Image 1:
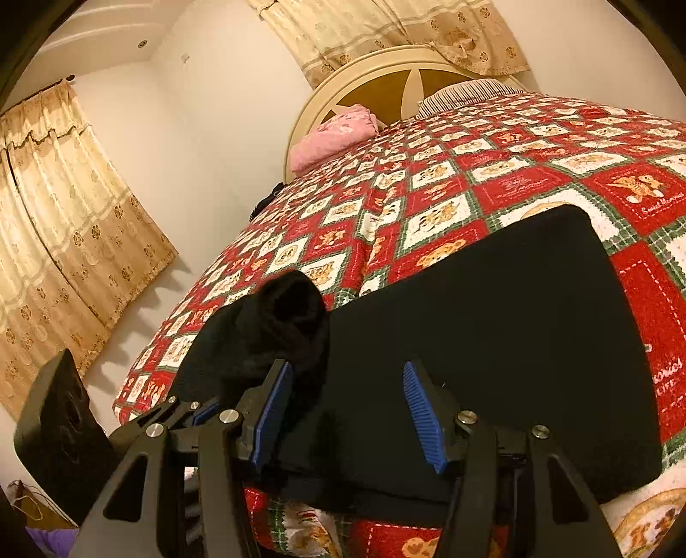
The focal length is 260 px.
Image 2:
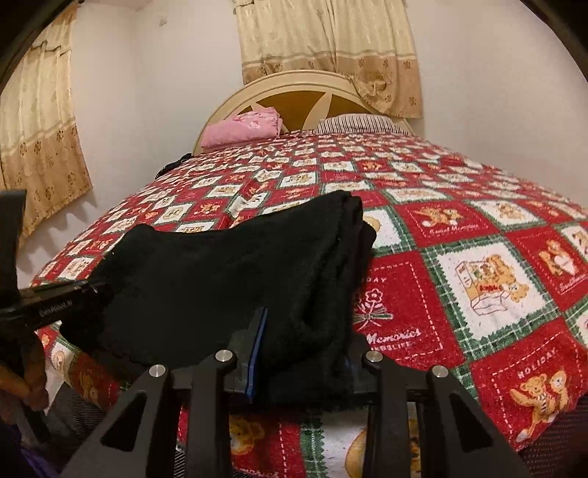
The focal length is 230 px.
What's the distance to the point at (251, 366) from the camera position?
around 0.07 metres
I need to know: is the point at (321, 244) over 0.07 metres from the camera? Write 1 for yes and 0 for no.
1
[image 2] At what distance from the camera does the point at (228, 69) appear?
around 1.44 metres
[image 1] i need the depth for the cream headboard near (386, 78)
around 1.29 metres
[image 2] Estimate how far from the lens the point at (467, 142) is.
around 1.47 metres
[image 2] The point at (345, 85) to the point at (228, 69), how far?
around 1.03 metres
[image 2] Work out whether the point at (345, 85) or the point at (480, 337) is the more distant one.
the point at (345, 85)
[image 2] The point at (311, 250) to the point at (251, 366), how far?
around 0.09 metres
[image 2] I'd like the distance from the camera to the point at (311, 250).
around 0.14 metres
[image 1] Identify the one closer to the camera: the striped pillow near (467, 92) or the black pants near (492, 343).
the black pants
